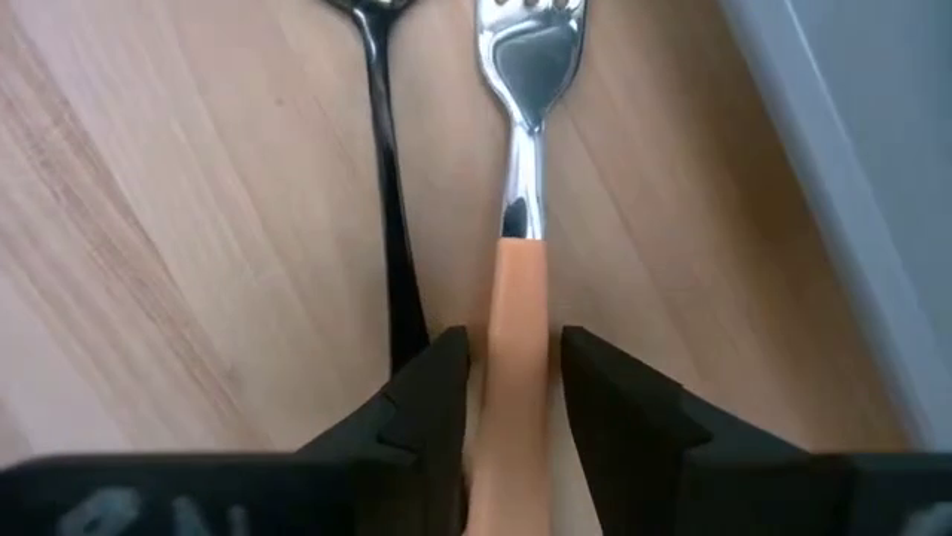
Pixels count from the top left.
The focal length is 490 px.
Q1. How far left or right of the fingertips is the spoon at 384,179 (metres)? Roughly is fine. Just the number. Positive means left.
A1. 0.03

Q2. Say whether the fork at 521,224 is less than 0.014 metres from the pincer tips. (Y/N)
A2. N

